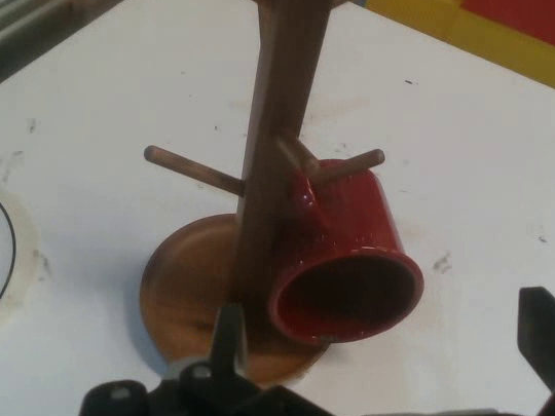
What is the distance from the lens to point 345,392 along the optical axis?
44.4 cm

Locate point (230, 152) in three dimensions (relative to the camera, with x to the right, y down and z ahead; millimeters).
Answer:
(-43, -52, 575)

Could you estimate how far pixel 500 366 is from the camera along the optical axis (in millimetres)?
475

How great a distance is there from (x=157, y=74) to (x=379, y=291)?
0.335 meters

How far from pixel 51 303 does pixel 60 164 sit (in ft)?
0.447

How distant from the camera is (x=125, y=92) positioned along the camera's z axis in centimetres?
60.3

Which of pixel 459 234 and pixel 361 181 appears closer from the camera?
pixel 361 181

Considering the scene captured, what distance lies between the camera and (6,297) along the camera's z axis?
45.1 cm

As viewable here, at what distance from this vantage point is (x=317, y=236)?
36.8cm

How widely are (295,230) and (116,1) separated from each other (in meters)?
0.832

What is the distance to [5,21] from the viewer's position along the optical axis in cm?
74.7

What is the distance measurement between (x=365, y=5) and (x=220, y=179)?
0.780 m

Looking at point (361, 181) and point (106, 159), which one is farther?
point (106, 159)

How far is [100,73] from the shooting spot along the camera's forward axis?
0.615 meters

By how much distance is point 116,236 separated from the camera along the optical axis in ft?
1.635

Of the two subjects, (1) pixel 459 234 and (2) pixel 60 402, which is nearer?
(2) pixel 60 402

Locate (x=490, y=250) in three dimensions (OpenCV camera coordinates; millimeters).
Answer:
(186, 37, 547)

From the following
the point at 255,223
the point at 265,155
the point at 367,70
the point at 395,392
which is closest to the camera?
the point at 265,155

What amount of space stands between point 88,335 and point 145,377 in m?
0.052

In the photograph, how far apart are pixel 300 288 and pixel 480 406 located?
0.512 ft

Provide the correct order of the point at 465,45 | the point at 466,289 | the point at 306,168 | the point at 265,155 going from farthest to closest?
the point at 465,45 > the point at 466,289 > the point at 265,155 > the point at 306,168

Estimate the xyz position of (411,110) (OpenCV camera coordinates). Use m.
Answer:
(0.140, -0.102, 0.651)

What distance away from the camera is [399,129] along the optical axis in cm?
63.0
